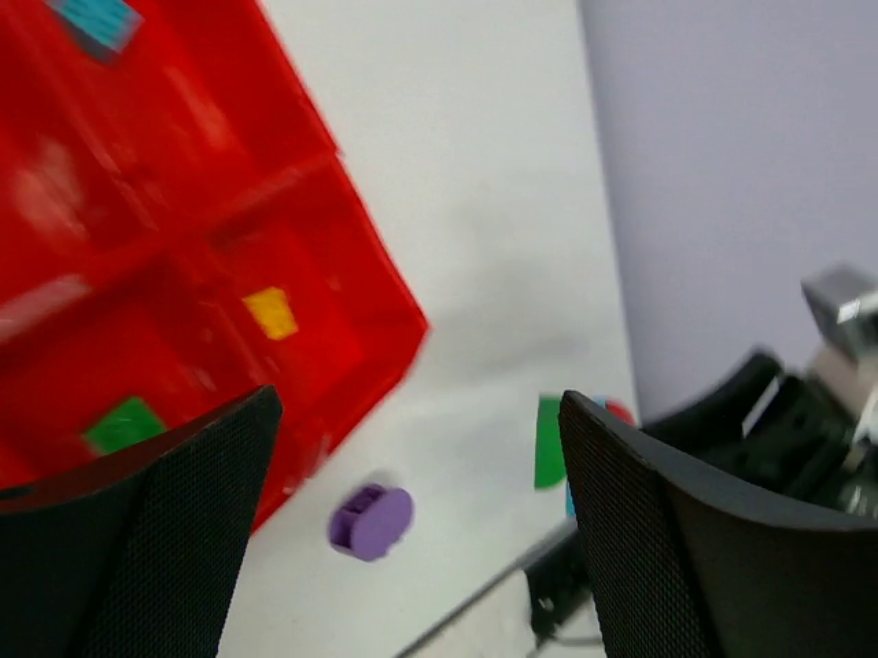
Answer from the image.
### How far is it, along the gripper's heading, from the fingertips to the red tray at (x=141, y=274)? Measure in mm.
106 mm

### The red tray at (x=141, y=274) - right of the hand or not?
No

